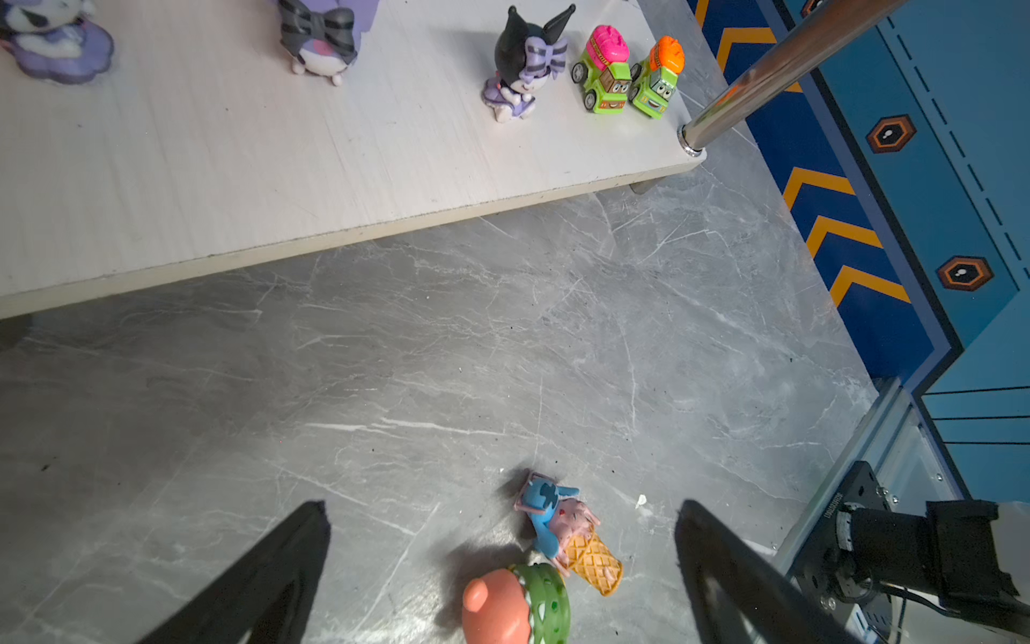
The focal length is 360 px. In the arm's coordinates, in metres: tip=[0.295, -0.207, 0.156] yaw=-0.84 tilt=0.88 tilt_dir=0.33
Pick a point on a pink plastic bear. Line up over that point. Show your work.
Pink plastic bear: pixel (574, 519)
Spot straight below the gripper: (396, 481)
Error right in the image ~ 0.104 m
Error up in the image ~ -0.022 m
Image right, in the arm's axes = (cos(yaw), sin(yaw)) = (cos(-0.84), sin(-0.84)) = (0.667, -0.745)
Image up, in the arm's axes = (-sin(yaw), cos(yaw)) = (0.745, 0.667)
Move = error right * image right + error up * image up = 0.104 * (0.667, -0.745) + (-0.022) * (0.745, 0.667) = (0.053, -0.092) m
Target = tip + move = (0.295, -0.207) + (0.053, -0.092) = (0.348, -0.299) m
Distance to move = sqrt(0.053**2 + (-0.092)**2) = 0.106 m
Already lined up (within 0.02 m)? 0.106 >= 0.02, so no
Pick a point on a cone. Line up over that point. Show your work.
Cone: pixel (595, 564)
Spot straight below the gripper: (396, 481)
Error right in the image ~ 0.118 m
Error up in the image ~ -0.047 m
Image right, in the arm's axes = (cos(yaw), sin(yaw)) = (cos(-0.84), sin(-0.84)) = (0.667, -0.745)
Image up, in the arm's axes = (-sin(yaw), cos(yaw)) = (0.745, 0.667)
Move = error right * image right + error up * image up = 0.118 * (0.667, -0.745) + (-0.047) * (0.745, 0.667) = (0.044, -0.119) m
Target = tip + move = (0.295, -0.207) + (0.044, -0.119) = (0.339, -0.326) m
Distance to move = sqrt(0.044**2 + (-0.119)**2) = 0.127 m
Already lined up (within 0.02 m)? 0.127 >= 0.02, so no
